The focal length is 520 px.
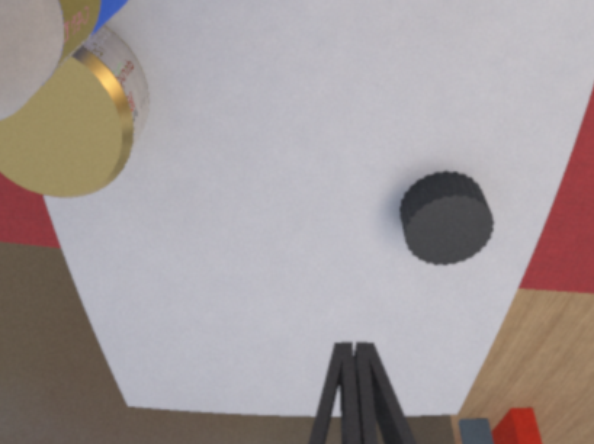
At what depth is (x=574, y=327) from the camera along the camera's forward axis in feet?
5.525

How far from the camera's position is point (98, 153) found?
0.216 meters

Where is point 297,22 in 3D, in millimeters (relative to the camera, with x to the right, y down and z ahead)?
(0, -86, 213)

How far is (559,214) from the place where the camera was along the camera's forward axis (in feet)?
0.906

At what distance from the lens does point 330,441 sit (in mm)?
570

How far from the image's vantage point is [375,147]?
0.829 ft

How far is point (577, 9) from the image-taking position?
0.655 feet

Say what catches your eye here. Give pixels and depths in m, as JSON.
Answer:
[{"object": "can", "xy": [74, 122], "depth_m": 0.206}, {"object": "cap", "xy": [445, 218], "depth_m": 0.253}]

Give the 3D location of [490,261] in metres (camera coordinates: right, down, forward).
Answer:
(0.118, 0.024, 0.301)

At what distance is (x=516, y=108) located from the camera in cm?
23.5

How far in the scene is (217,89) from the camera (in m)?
0.234
